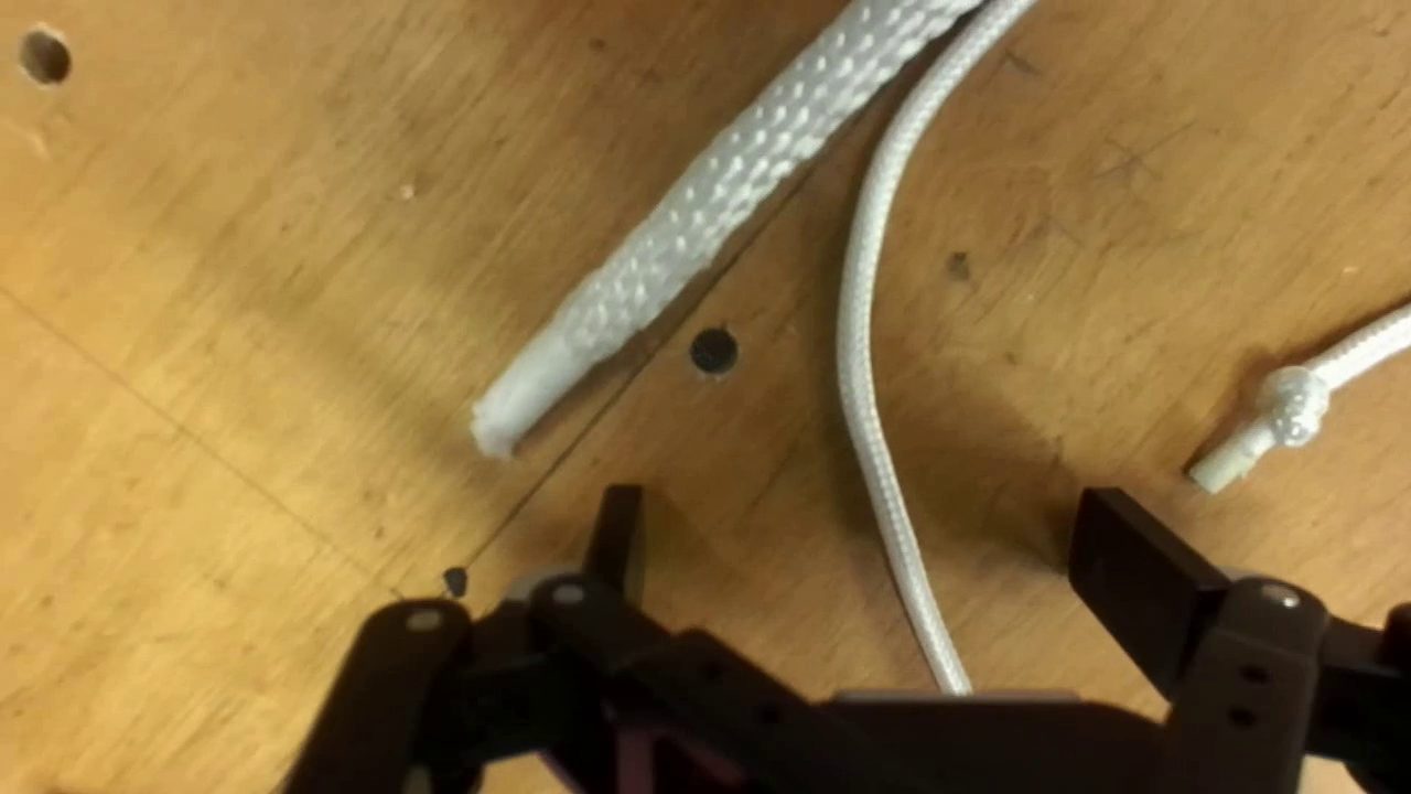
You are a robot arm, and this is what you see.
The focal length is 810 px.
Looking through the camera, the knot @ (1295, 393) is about 15 centimetres away.
